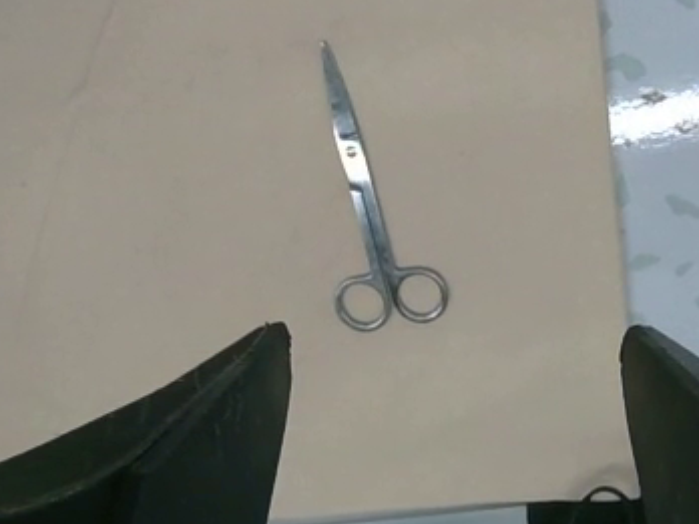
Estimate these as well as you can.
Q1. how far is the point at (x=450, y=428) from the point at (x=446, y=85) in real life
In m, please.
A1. The distance is about 0.175 metres.

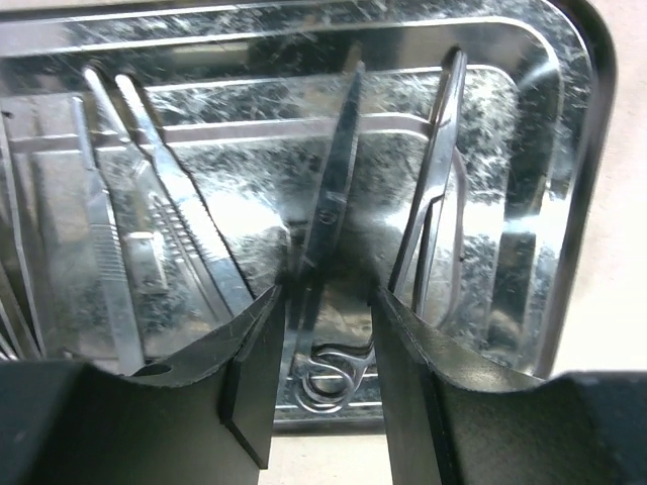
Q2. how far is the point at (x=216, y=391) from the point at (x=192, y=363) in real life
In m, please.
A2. The distance is about 0.015 metres.

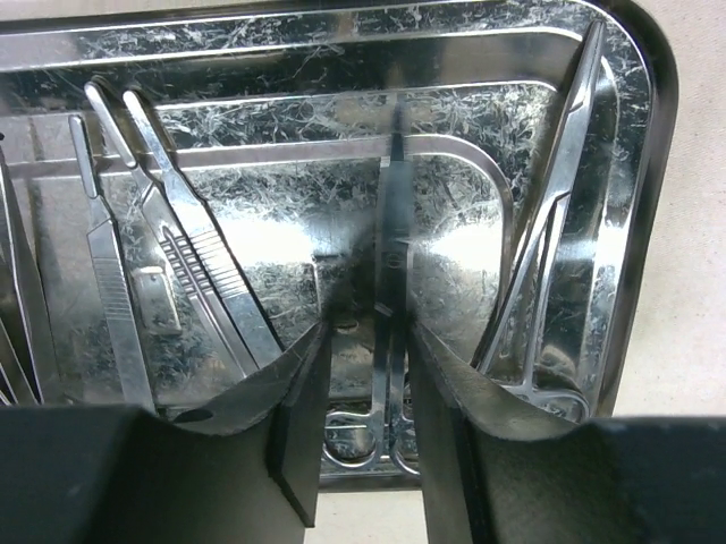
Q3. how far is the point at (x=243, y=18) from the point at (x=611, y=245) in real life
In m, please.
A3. The distance is about 0.123 metres.

